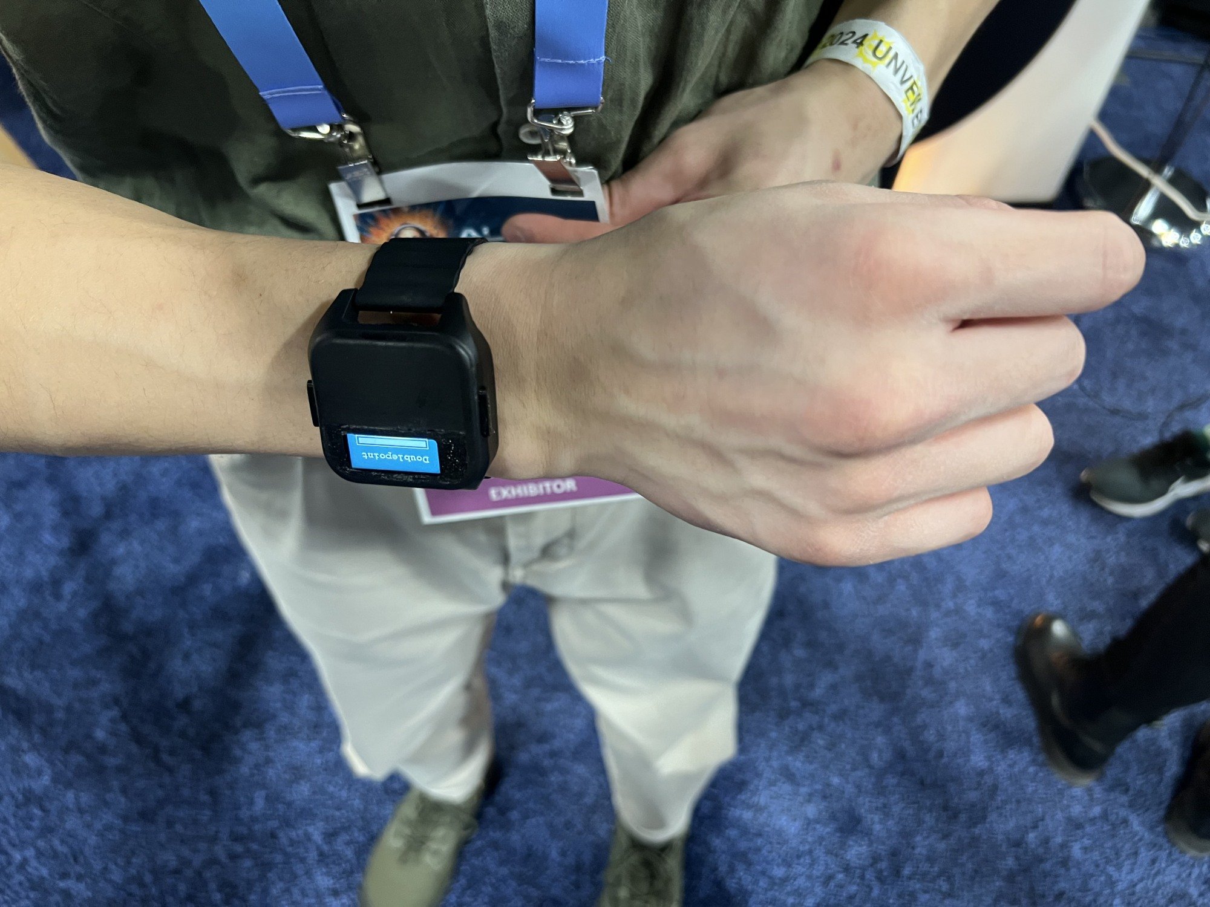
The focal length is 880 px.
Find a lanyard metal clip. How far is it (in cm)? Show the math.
Location: (352, 158)
Endpoints: (324, 123), (383, 202)
Size in the image = √((383 − 324)² + (202 − 123)²) = 99 px
Real size ≈ 4.3 cm
Distance from the camera = focal length × real size / size in the image = 880 × 4.3 / 99 = 38.2 cm
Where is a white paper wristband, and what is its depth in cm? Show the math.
Location: (882, 68)
Endpoints: (842, 22), (927, 121)
Size in the image = √((927 − 842)² + (121 − 22)²) = 130 px
Real size ≈ 6.4 cm
Distance from the camera = focal length × real size / size in the image = 880 × 6.4 / 130 = 43.3 cm
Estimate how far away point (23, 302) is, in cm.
32.6
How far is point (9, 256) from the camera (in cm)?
32.4
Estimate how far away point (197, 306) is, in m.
0.34
